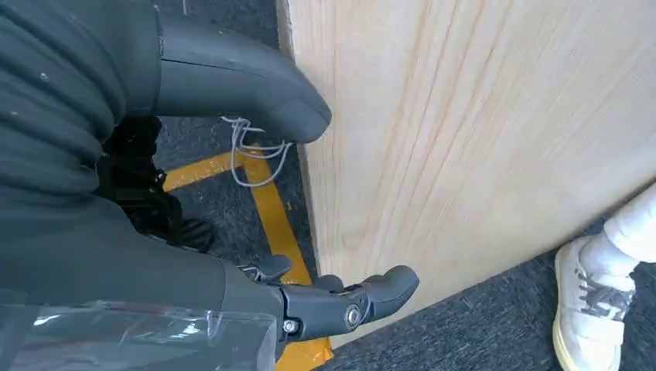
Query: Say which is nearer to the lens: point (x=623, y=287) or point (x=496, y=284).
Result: Point (x=623, y=287).
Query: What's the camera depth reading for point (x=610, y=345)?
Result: 34.0 centimeters.
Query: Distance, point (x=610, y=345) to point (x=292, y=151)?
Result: 44.0 centimeters.
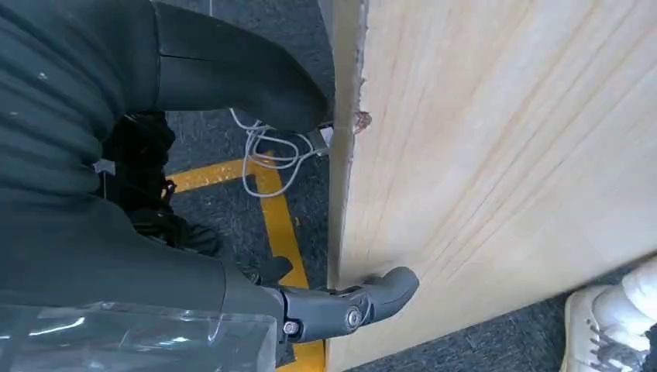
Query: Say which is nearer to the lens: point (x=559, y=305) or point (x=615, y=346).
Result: Point (x=615, y=346).
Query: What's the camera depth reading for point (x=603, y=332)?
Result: 34.1 centimeters.
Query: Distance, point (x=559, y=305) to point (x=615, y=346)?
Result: 7.2 centimeters.
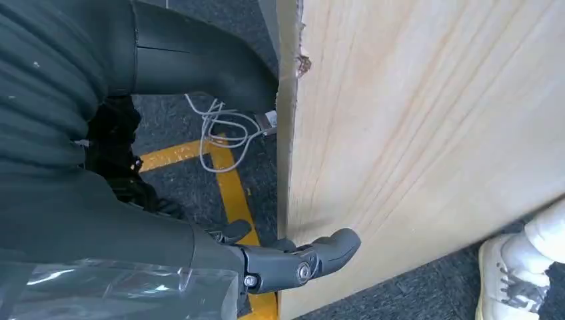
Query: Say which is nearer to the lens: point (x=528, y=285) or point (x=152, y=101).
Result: Point (x=528, y=285).
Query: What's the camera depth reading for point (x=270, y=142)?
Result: 50.1 centimeters.
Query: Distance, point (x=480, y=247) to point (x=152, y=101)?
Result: 58.5 centimeters.
